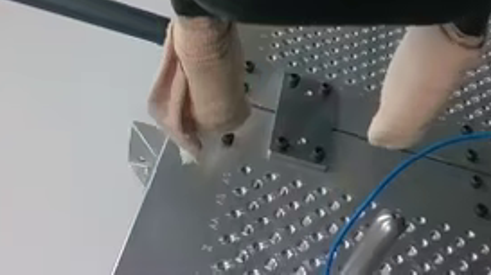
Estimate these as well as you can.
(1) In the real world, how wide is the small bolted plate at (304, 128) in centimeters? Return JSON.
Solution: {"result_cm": 5.6}
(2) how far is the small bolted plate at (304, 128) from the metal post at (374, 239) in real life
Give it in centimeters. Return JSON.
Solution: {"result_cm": 23.7}
